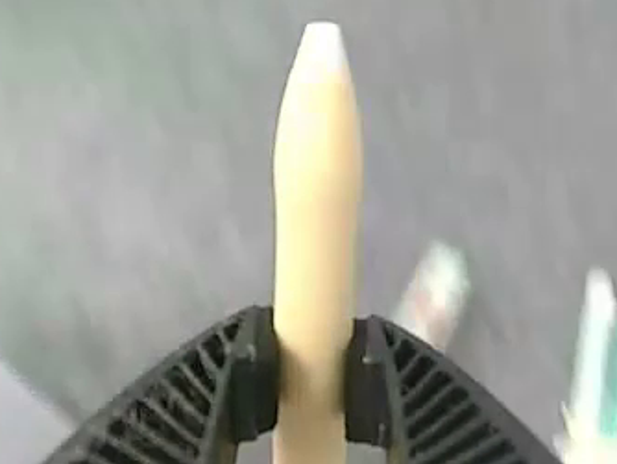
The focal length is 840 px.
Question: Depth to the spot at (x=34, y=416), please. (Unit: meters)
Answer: 0.40m

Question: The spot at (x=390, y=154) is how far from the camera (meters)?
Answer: 0.45m

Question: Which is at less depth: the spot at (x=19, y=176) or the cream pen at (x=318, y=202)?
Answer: The cream pen at (x=318, y=202)

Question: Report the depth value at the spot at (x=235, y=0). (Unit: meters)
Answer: 0.55m

